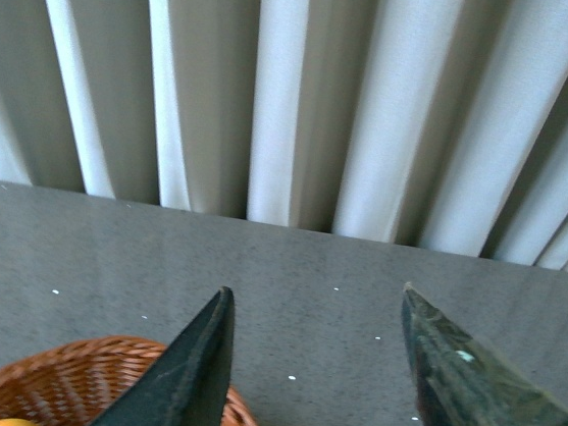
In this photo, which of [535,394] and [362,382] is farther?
[362,382]

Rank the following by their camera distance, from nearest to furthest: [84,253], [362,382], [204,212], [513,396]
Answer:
[513,396] → [362,382] → [84,253] → [204,212]

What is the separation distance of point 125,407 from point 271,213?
1.701 ft

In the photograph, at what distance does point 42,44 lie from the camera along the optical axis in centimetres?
53.1

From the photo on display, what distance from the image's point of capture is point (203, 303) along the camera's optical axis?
46.6 centimetres

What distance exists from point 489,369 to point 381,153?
44.9 cm

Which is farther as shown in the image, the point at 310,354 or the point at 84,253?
the point at 84,253

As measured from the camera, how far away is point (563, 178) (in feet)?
1.633

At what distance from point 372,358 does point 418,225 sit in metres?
0.238

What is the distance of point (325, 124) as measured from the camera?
512 millimetres

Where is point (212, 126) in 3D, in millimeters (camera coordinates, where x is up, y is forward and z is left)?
(111, 524, 92)

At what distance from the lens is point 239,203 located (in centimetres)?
62.1

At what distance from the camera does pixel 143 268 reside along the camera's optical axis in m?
0.503

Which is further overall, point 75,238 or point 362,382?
point 75,238

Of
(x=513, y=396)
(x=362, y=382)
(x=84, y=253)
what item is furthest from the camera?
(x=84, y=253)

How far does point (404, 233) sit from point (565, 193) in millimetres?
201

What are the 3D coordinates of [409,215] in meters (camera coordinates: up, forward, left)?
(-0.004, 0.568, -0.174)

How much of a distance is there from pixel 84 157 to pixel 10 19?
187 mm

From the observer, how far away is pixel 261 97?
48.1 centimetres

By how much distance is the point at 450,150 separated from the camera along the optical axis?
522 millimetres

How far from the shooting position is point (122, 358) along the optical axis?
313 mm

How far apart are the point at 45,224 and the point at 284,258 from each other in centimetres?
33.5

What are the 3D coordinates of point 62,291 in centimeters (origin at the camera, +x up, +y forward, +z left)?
(-9.0, 45.4, 25.1)
